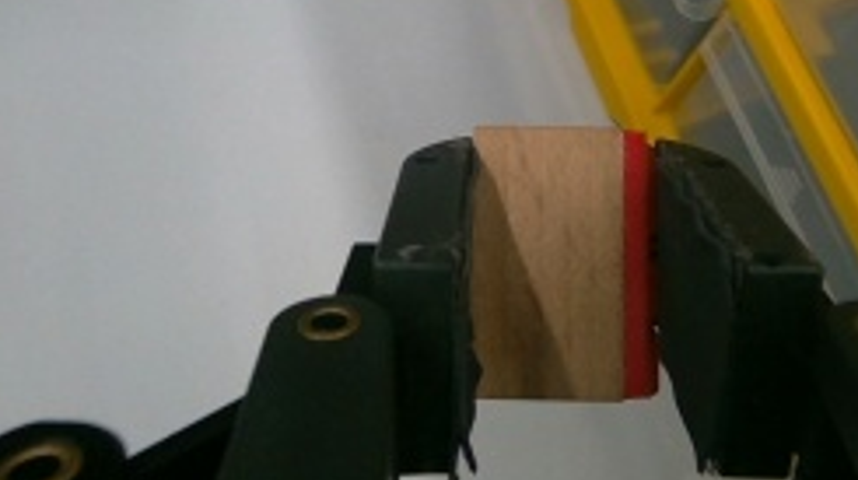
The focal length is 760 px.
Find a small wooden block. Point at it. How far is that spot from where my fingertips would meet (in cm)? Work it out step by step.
Where the fingertips would meet: at (545, 187), depth ≈ 11.2 cm
Small wooden block: at (551, 180), depth ≈ 8.9 cm
Ahead = object depth − fingertip depth = 8.9 − 11.2 = -2.3 cm
Right of the fingertips ≈ -0.1 cm
Down from the fingertips ≈ -0.2 cm
Straight-line distance = √(ahead² + right² + down²) = √((-2.3)² + (-0.1)² + (-0.2)²) = 2.3 cm
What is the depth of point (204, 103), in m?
0.331
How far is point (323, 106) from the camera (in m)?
0.338
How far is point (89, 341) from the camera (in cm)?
29.0
